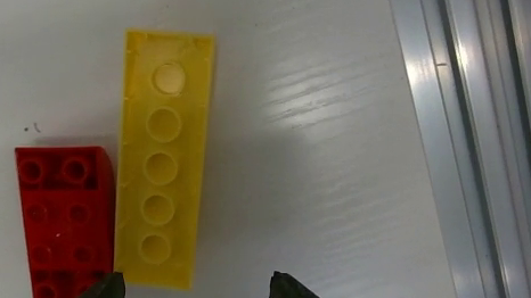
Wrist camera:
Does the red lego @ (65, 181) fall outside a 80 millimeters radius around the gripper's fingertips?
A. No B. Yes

A. No

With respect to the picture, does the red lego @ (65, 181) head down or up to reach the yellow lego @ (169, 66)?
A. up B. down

A. up

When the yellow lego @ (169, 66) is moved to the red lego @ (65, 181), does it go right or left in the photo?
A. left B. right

A. left

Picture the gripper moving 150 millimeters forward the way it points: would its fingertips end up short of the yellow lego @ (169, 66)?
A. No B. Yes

A. No

